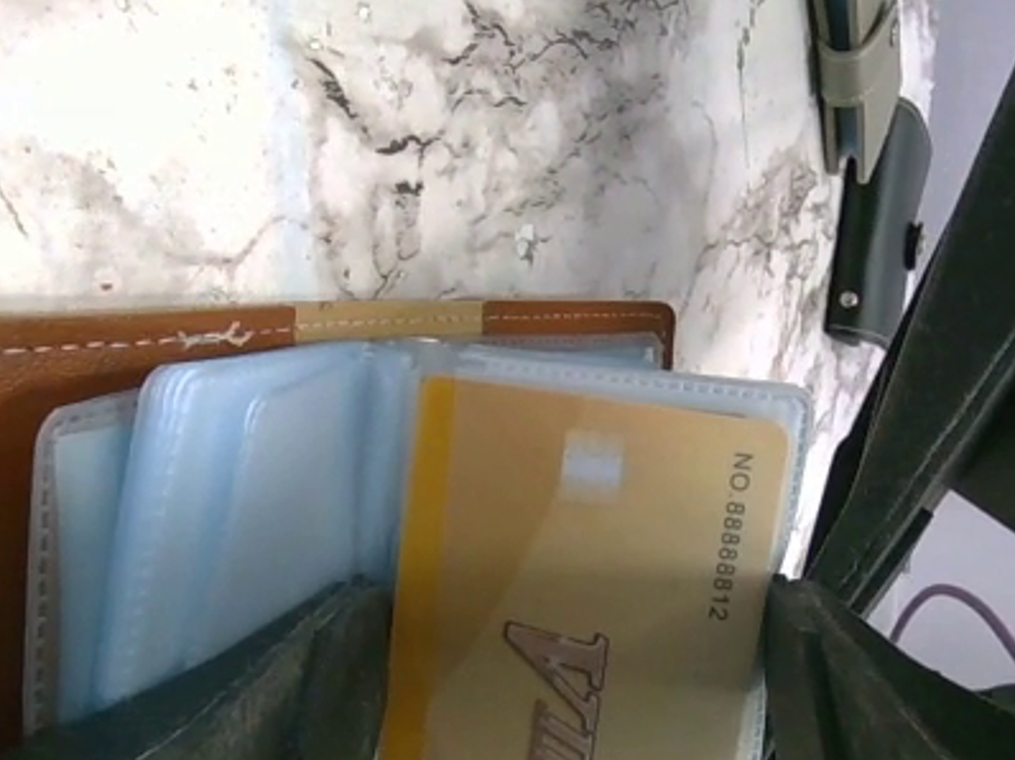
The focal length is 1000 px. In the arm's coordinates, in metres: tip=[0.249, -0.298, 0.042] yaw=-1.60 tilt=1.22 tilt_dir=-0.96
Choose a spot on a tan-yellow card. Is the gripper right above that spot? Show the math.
Tan-yellow card: pixel (590, 539)
Going straight down, the gripper lands at: (567, 603)
Offset right in the picture ~ 0.001 m
Offset up in the picture ~ 0.011 m
Picture right, in the arm's axes = (cos(yaw), sin(yaw)) = (cos(-1.60), sin(-1.60)) = (-0.029, -1.000)
Picture up, in the arm's axes = (-sin(yaw), cos(yaw)) = (1.000, -0.029)
Move = offset right * picture right + offset up * picture up = 0.001 * (-0.029, -1.000) + 0.011 * (1.000, -0.029) = (0.011, -0.001) m
Goal = tip + move = (0.249, -0.298) + (0.011, -0.001) = (0.260, -0.299) m
Length of the move = sqrt(0.011**2 + (-0.001)**2) = 0.011 m
Lined up (within 0.02 m)? 0.011 < 0.02, so yes
